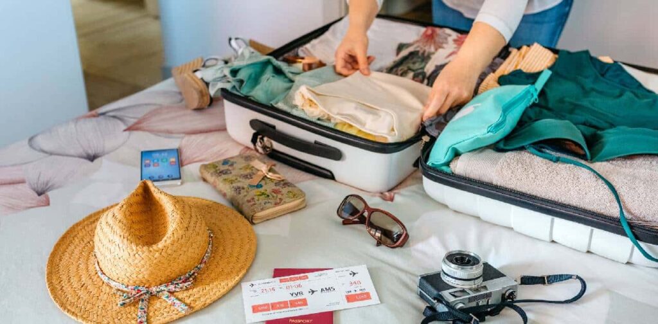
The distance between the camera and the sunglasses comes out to 142 cm.
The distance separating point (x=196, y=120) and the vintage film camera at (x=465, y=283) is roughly 74 cm.
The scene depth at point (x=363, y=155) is 150 cm.
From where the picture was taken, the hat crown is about 132 cm away.
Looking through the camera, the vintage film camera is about 126 cm away.
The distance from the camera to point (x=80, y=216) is 146 cm.
